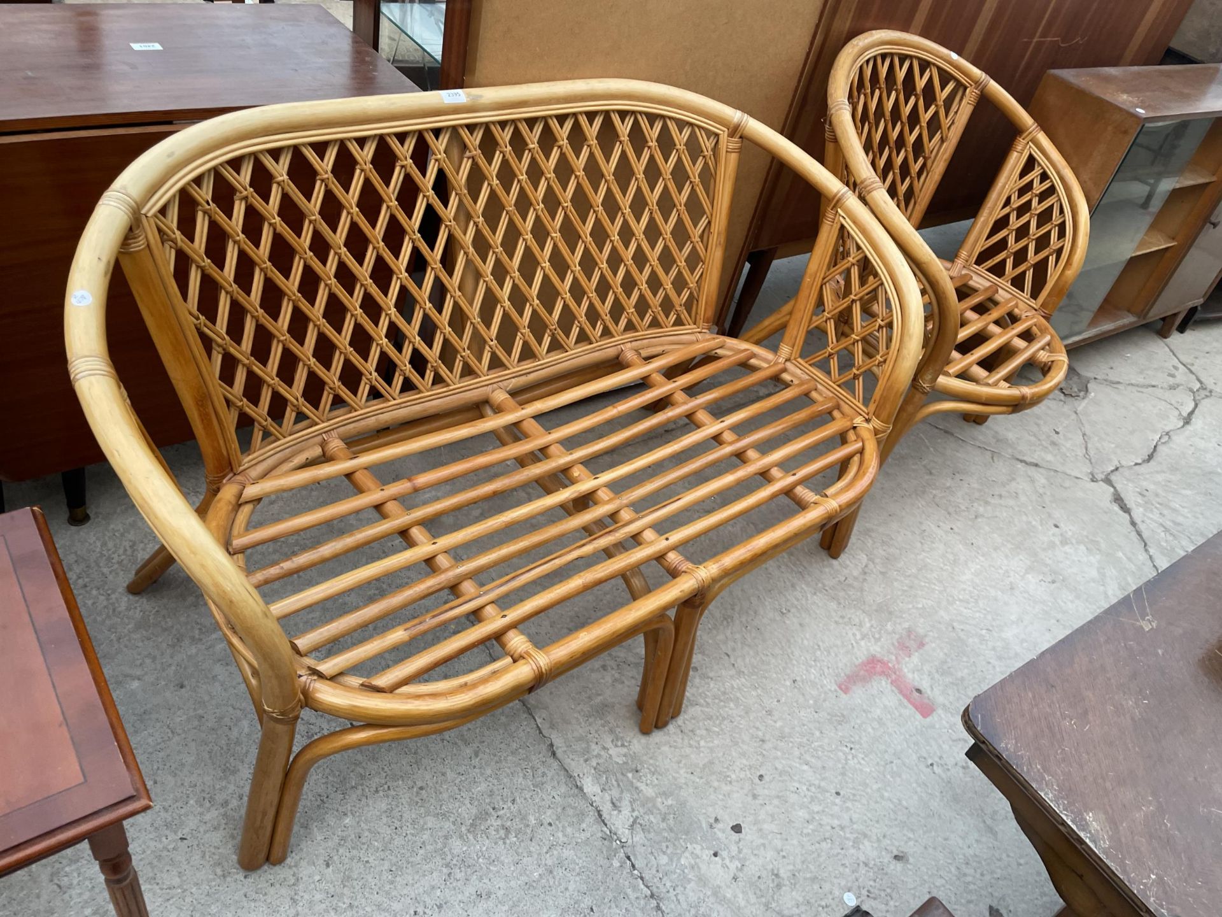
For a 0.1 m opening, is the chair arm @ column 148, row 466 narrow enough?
Yes

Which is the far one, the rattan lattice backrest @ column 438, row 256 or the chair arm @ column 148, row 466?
The rattan lattice backrest

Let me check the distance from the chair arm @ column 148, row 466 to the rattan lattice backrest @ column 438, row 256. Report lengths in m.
Roughly 0.66 m

